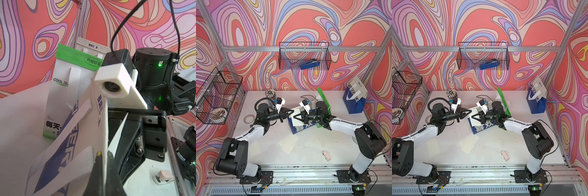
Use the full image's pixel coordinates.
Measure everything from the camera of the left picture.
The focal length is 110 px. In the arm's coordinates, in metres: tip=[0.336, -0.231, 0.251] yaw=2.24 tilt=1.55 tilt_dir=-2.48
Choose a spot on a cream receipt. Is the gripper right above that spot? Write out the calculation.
Cream receipt: at (117, 135)
Where the gripper would land: (102, 158)
Offset right in the picture ≈ 0.020 m
Offset up in the picture ≈ 0.033 m
Picture right, in the arm's axes = (cos(yaw), sin(yaw)) = (cos(2.24), sin(2.24)) = (-0.620, 0.784)
Picture up, in the arm's axes = (-sin(yaw), cos(yaw)) = (-0.784, -0.620)
Move = offset right * picture right + offset up * picture up = 0.020 * (-0.620, 0.784) + 0.033 * (-0.784, -0.620) = (-0.038, -0.005) m
New position = tip + move = (0.336, -0.231) + (-0.038, -0.005) = (0.298, -0.236) m
Distance to move = sqrt((-0.038)^2 + (-0.005)^2) = 0.038 m
Lined up (within 0.02 m)? 0.038 >= 0.02, so no
